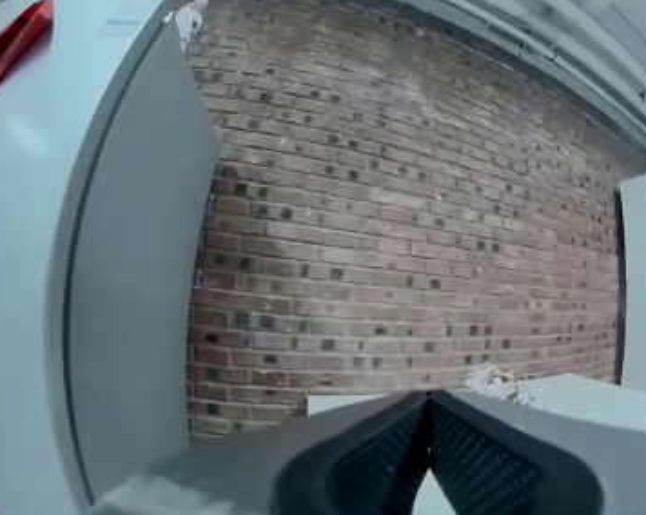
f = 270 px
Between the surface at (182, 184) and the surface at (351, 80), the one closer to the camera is the surface at (182, 184).
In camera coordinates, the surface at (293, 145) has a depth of 35.8 inches.
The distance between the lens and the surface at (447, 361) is 34.5 inches.
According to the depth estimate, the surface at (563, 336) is 36.0 inches from the camera.
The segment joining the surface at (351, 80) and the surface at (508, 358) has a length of 50.3 inches.
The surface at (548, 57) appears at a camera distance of 36.0 inches.
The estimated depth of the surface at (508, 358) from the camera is 35.0 inches.
